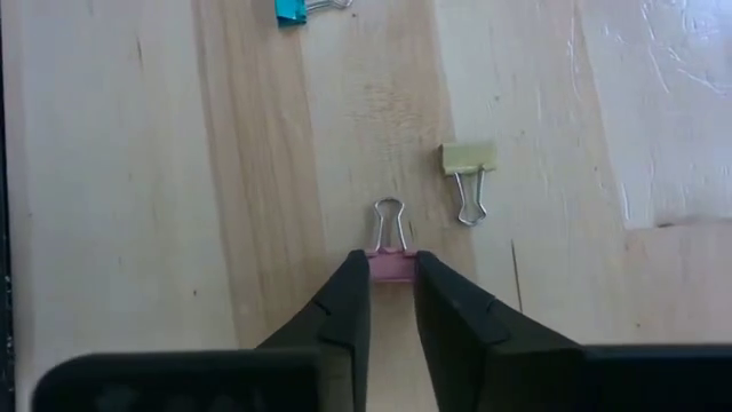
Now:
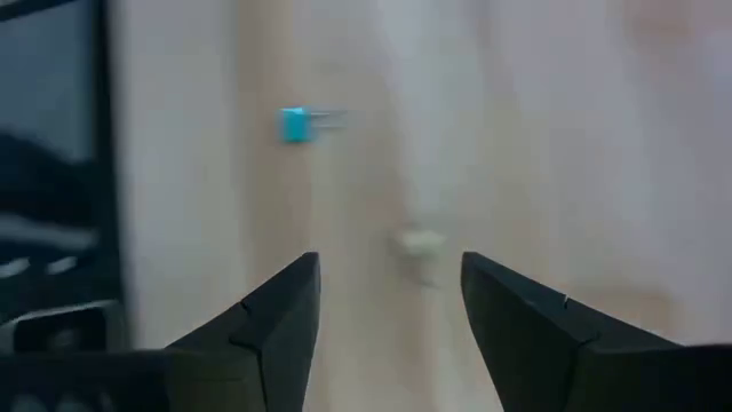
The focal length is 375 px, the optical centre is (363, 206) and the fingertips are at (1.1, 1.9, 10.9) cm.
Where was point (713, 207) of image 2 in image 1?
out of view
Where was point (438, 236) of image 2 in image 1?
[493, 149]
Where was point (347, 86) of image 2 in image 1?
out of view
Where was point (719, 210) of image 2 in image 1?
out of view
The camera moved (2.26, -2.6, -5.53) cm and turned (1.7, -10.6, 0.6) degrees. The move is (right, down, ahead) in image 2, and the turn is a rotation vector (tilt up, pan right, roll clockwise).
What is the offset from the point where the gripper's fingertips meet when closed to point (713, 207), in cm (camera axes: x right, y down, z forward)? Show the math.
In image 1: out of view, so can't triangulate
Estimated depth ≈ 13.3 cm
Right of the camera ≈ 12.6 cm
Down from the camera ≈ 0.0 cm
Offset = (right, down, depth) - fingertips = (12.6, 0.0, 13.3) - (1.1, 1.9, 10.9) = (11.5, -1.9, 2.4) cm
Is that point where the fingertips would close? no
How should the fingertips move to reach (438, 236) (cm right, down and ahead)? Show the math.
In image 1: (493, 149)
Lens distortion: small
Without the rotation = (493, 149) rotated by (-1.7, 10.6, -0.6) degrees = (576, 154)
Disparity in x = 576 - 438 = 138 px
Pixels from centre = 576 - 363 = 213 px
Depth = (focal length × move right - pixels from centre × move ahead) / disparity = (375 × 2.26 - 213 × (-5.53)) / 138 = (847.5 - (-1177.89)) / 138 = 2025.39 / 138 = 14.7 cm
Right of the camera = (x - centre x) × depth / focal length = (438 - 363) × 14.7 / 375 = 2.9 cm
Down from the camera = (y - centre y) × depth / focal length = (236 - 206) × 14.7 / 375 = 1.2 cm
Offset = (right, down, depth) - fingertips = (2.9, 1.2, 14.7) - (1.1, 1.9, 10.9) = (1.8, -0.7, 3.8) cm
Is that point where the fingertips would close? no
